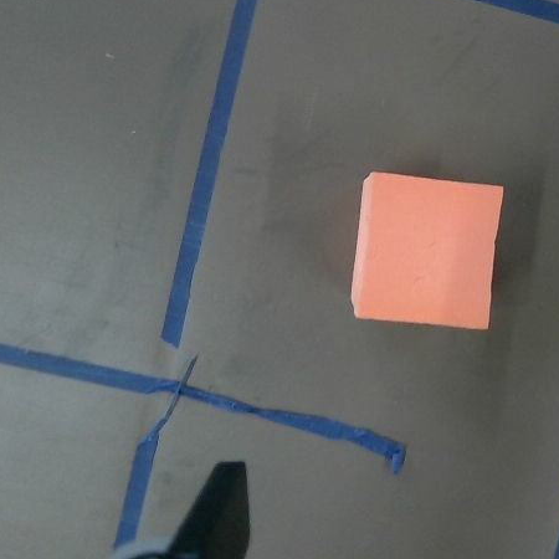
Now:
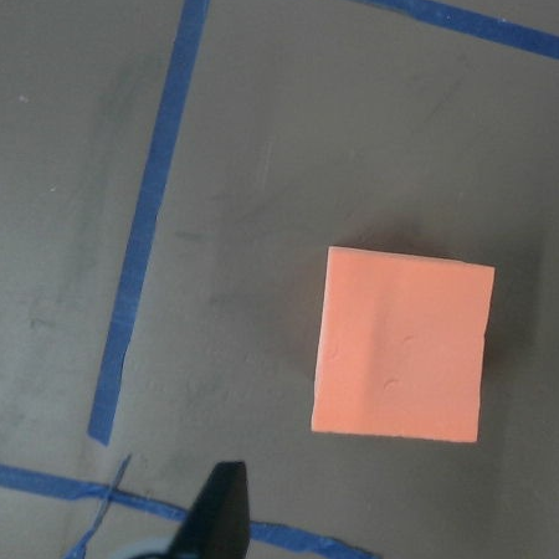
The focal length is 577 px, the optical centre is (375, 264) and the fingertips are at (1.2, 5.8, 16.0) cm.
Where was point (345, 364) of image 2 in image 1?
[383, 264]
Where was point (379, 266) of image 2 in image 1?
[409, 186]
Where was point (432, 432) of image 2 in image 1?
[452, 320]
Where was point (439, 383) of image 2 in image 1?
[458, 280]
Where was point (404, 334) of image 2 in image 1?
[430, 241]
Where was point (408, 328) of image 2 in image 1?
[433, 236]
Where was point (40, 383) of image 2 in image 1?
[122, 295]
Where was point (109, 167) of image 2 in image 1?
[180, 113]
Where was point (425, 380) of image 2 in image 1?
[447, 278]
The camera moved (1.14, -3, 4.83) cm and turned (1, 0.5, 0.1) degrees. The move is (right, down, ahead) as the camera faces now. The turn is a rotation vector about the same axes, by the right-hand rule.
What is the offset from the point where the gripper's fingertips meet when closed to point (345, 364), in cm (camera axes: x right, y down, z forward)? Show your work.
In image 1: (383, 264)
Lens distortion: small
With the camera's turn undone = (383, 264) rotated by (-1, -0.5, -0.1) degrees = (378, 274)
Disparity in y = 274 - 364 = -90 px
Pixels from centre = 274 - 264 = 10 px
Depth = (focal length × move down - pixels from centre × move ahead) / disparity = (577 × (-3) - 10 × 4.83) / (-90) = (-1731 - 48.3) / (-90) = -1779.3 / (-90) = 19.8 cm
Right of the camera = (x - centre x) × depth / focal length = (345 - 375) × 19.8 / 577 = -1.0 cm
Down from the camera = (y - centre y) × depth / focal length = (364 - 264) × 19.8 / 577 = 3.4 cm
Offset = (right, down, depth) - fingertips = (-1.0, 3.4, 19.8) - (1.2, 5.8, 16.0) = (-2.2, -2.4, 3.8) cm
Would closing now pinch that exact spot? no
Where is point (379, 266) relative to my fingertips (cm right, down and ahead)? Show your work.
In image 1: (409, 186)
Lens distortion: small
With the camera's turn undone = (409, 186) rotated by (-1, -0.5, -0.1) degrees = (404, 196)
Disparity in y = 196 - 266 = -70 px
Pixels from centre = 196 - 264 = -68 px
Depth = (focal length × move down - pixels from centre × move ahead) / disparity = (577 × (-3) - (-68) × 4.83) / (-70) = (-1731 - (-328.44)) / (-70) = -1402.56 / (-70) = 20.0 cm
Right of the camera = (x - centre x) × depth / focal length = (379 - 375) × 20.0 / 577 = 0.1 cm
Down from the camera = (y - centre y) × depth / focal length = (266 - 264) × 20.0 / 577 = 0.1 cm
Offset = (right, down, depth) - fingertips = (0.1, 0.1, 20.0) - (1.2, 5.8, 16.0) = (-1.1, -5.7, 4.0) cm
Would closing now pinch that exact spot? no
